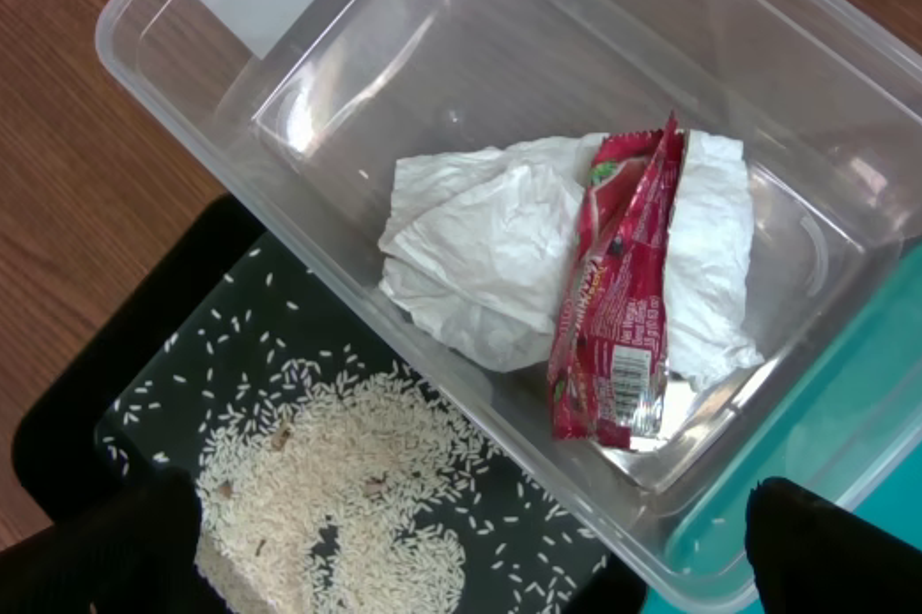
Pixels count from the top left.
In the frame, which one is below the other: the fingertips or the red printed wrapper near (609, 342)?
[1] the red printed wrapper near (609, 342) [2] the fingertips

[2]

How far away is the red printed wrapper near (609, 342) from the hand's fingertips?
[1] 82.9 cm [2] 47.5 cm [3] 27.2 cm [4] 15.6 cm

[4]

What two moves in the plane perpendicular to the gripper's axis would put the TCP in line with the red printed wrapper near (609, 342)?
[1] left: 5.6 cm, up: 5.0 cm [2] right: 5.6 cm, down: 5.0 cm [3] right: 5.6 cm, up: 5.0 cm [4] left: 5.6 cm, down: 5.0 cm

[2]

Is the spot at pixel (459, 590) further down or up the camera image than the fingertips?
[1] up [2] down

[2]

